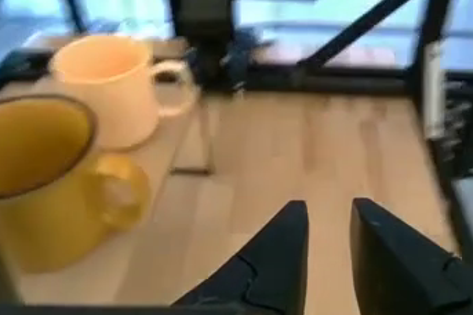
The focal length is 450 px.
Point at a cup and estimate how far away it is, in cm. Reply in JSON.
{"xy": [94, 58], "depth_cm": 46.3}
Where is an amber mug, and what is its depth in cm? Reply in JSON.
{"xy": [14, 156], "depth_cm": 37.1}
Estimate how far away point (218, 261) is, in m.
0.536
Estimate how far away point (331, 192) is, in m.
0.631
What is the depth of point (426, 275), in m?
0.068
